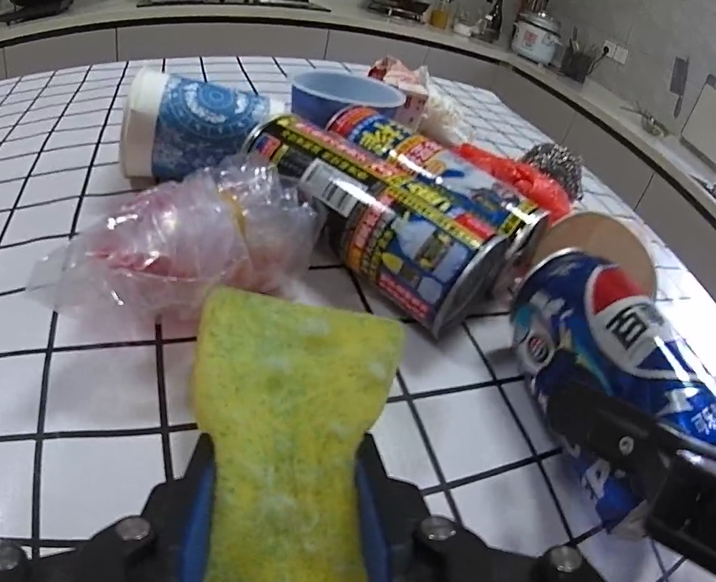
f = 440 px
Tell me if the spot at pixel (221, 108) is nearer to the camera than 13 centimetres. Write 1 for yes and 0 for no. 0
which one closer to camera, the spot at pixel (192, 54) or the spot at pixel (621, 553)? Tell me briefly. The spot at pixel (621, 553), I think.
Determine whether the spot at pixel (595, 124) is positioned at a distance of less than 79 centimetres from the camera. Write 1 for yes and 0 for no. 0
Guess how far the spot at pixel (473, 317) is from the lens. Use cm. Tell me briefly. About 23.9 centimetres from the camera.
Please report the distance between the lens and the spot at pixel (524, 477). Use cm. Answer in a sentence. The camera is 17.2 centimetres from the spot at pixel (524, 477).
Between the spot at pixel (221, 108) and the spot at pixel (524, 477), how far is it (cm)? Tell me briefly. roughly 23.2 centimetres
